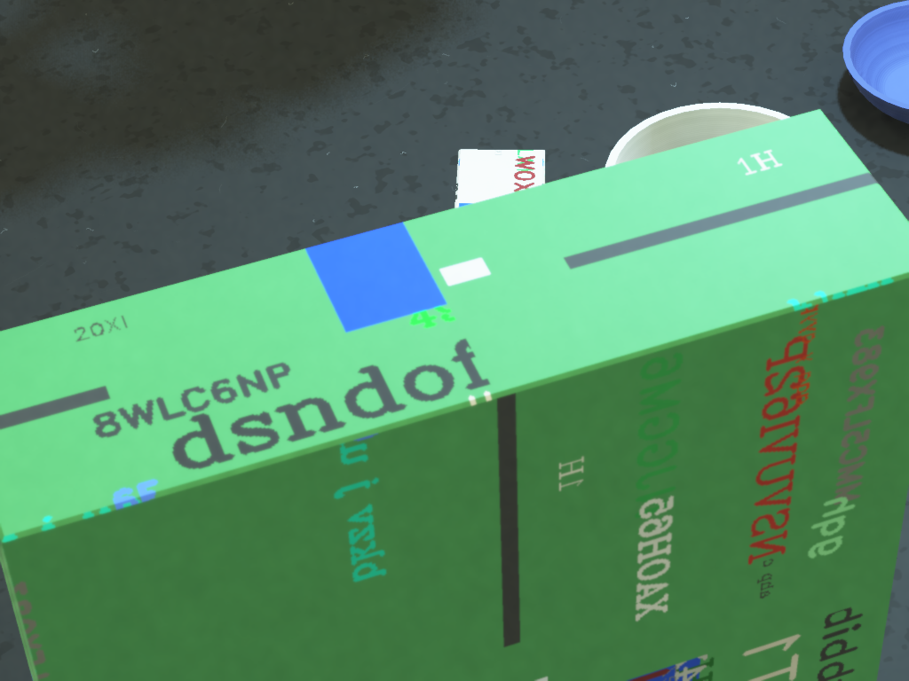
[request] Depth order question: does the surface at x=767, y=510 come after the surface at x=661, y=120 going away from the camera? (yes/no)
[reply] No
[request] Which is closest to the camera between the surface at x=535, y=173 and the surface at x=343, y=254?
[reply] I'd say the surface at x=343, y=254.
[request] Guess how far the surface at x=494, y=235 is from the lens. In cm, please.
[reply] I'd estimate 48 cm.
[request] Determine whether the surface at x=454, y=183 is positioned at a distance of less than 51 cm from the camera. (yes/no)
[reply] No
[request] what depth is the surface at x=901, y=504 at
In cm, please.
[reply] It's about 52 cm away.
[request] I'd like to know the distance between the surface at x=901, y=504 and the surface at x=535, y=173. In cm, please.
[reply] About 32 cm apart.
[request] Give an estimate of the distance between the surface at x=494, y=235 and the surface at x=343, y=254. In cm, please.
[reply] About 3 cm apart.
